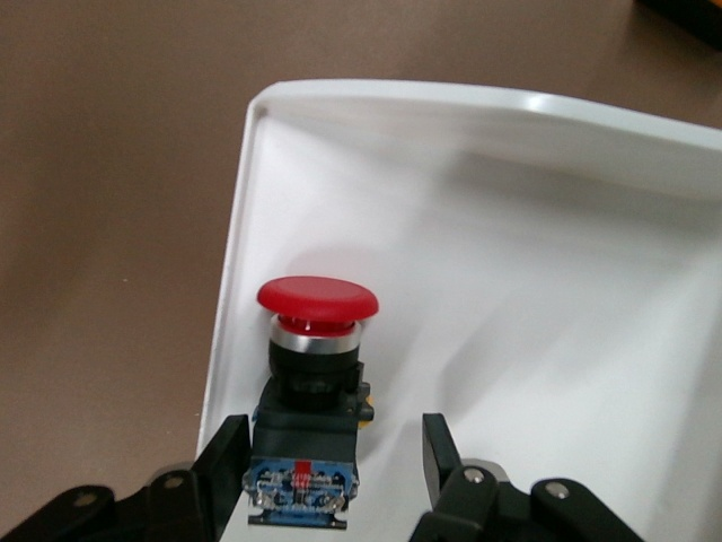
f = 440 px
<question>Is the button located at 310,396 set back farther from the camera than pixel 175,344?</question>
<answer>no</answer>
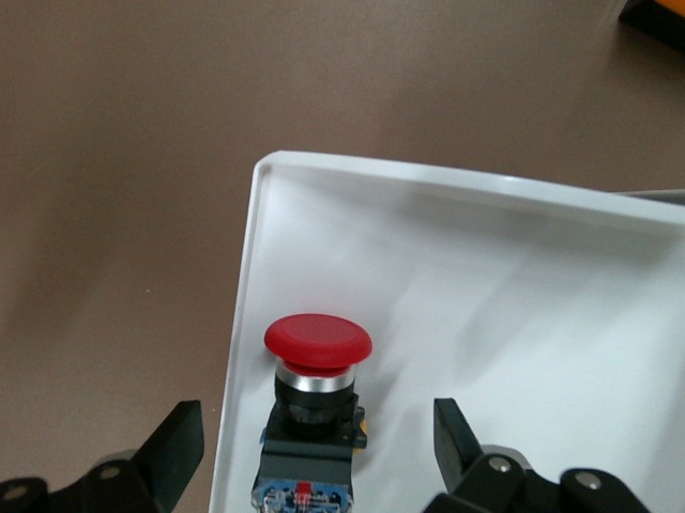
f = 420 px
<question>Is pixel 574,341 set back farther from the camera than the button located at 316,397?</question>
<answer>yes</answer>
